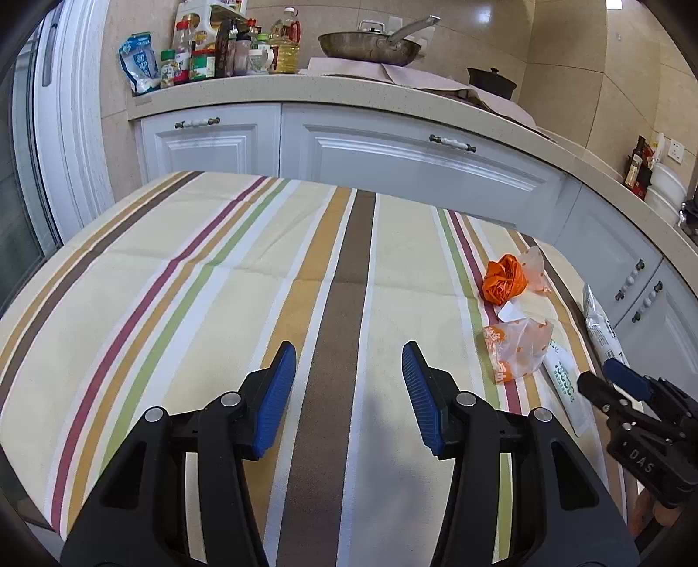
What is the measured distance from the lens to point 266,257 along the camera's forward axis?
248 millimetres

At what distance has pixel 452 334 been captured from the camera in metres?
0.20

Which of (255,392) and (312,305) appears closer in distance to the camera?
(255,392)

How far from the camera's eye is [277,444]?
127mm

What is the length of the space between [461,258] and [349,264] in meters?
0.14

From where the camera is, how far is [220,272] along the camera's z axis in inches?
8.81

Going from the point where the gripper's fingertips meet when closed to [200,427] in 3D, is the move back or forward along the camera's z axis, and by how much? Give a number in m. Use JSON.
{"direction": "back", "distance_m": 0.070}

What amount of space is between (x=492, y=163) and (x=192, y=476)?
2.488ft

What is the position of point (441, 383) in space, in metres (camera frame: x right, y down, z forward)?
(0.033, 0.036, 0.088)

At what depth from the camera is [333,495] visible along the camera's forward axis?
0.358 feet

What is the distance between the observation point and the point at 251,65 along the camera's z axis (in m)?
0.49

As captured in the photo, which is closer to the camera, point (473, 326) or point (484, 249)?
point (473, 326)

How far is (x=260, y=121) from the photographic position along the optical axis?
48.7 centimetres

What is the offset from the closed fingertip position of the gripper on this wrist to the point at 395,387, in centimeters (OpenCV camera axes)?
(2.9, 3.4, 3.5)

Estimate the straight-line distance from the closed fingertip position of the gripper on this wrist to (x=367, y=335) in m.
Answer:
0.07

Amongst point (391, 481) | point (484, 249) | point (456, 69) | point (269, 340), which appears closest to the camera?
point (391, 481)

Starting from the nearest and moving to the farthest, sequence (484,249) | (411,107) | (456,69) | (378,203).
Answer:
(484,249) < (378,203) < (411,107) < (456,69)

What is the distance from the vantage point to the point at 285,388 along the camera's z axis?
10.5 cm

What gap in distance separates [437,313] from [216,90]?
1.980 feet

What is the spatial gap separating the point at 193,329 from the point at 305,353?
3.44 inches

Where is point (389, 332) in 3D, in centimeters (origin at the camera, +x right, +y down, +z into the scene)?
(3.0, 3.7, 20.0)

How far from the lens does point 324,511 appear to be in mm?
101

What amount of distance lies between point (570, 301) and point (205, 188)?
1.798 ft

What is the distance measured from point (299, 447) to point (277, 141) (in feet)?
1.92

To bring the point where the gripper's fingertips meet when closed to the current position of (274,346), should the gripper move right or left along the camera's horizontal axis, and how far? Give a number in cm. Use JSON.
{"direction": "left", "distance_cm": 5.2}

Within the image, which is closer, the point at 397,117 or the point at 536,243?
the point at 536,243

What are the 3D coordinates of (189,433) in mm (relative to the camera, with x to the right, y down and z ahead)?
(-50, 47, 63)
